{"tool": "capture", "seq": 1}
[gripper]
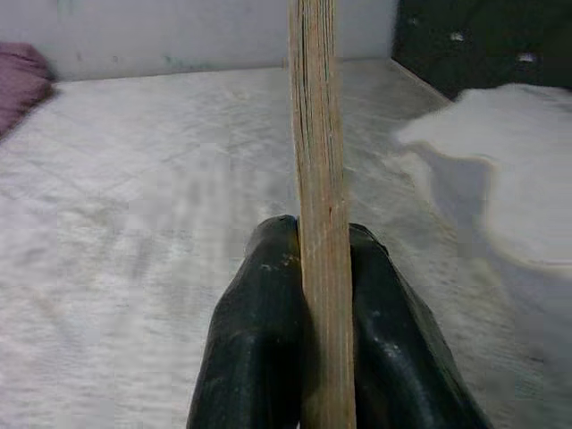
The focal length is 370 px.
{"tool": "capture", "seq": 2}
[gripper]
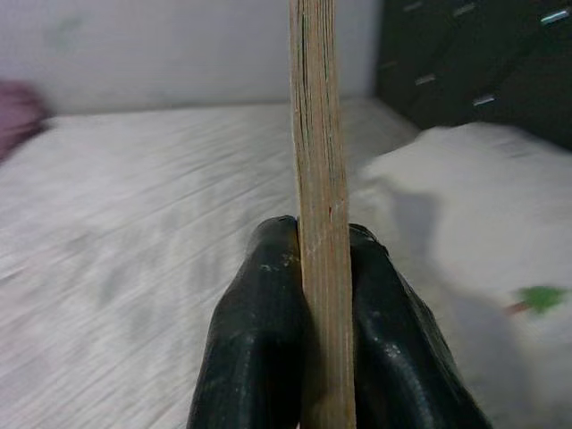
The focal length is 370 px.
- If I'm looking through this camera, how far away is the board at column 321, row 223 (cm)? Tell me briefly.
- 6.8 centimeters or so.
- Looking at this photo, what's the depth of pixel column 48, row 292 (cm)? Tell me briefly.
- About 59.2 centimeters from the camera.
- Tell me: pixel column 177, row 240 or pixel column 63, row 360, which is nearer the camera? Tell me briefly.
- pixel column 63, row 360
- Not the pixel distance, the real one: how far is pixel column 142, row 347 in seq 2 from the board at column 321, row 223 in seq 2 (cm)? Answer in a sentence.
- It comes to 50.8 centimeters.
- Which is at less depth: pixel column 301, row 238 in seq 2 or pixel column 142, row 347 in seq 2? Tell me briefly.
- Pixel column 301, row 238 in seq 2, I think.
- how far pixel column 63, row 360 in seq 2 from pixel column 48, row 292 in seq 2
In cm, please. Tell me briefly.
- ~15.6 centimeters
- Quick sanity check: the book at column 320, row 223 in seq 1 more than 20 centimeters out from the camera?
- no
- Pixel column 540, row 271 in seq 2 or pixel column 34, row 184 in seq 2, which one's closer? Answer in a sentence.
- Pixel column 540, row 271 in seq 2 sits closer.
